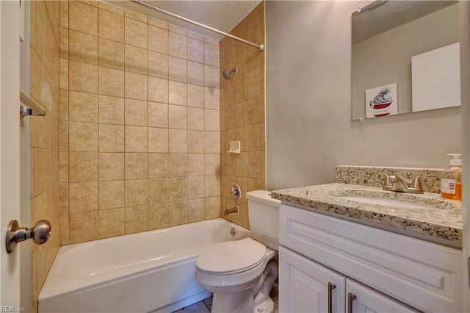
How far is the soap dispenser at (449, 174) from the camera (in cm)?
77.2
